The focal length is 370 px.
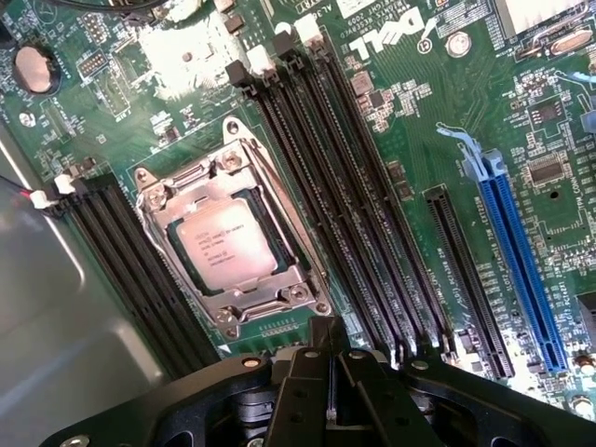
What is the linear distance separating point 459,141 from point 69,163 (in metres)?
0.192

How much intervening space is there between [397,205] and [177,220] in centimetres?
10.4

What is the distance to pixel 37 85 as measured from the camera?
0.177 metres

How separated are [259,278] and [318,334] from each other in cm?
5.3

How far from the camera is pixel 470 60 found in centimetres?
13.1

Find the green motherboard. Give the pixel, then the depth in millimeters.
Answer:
[439,121], 141 millimeters

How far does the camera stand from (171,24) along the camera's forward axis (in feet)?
0.507

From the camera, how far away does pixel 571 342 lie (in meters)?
0.158

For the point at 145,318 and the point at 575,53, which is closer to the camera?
the point at 575,53

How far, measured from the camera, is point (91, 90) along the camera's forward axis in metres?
0.176

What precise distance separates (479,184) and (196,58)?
129 millimetres

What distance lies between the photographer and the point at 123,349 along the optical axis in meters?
0.220

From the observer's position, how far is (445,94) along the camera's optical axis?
0.451 feet

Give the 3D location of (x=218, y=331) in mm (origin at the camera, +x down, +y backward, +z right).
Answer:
(59, -208, -45)

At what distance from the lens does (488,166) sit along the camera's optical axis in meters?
0.131

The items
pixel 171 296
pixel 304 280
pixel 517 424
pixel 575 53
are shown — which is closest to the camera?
pixel 517 424

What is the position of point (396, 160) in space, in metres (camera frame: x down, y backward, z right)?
(-0.028, -0.150, 0.041)

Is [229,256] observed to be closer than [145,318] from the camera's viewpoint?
Yes

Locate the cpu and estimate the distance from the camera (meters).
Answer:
(226, 247), 0.176 meters
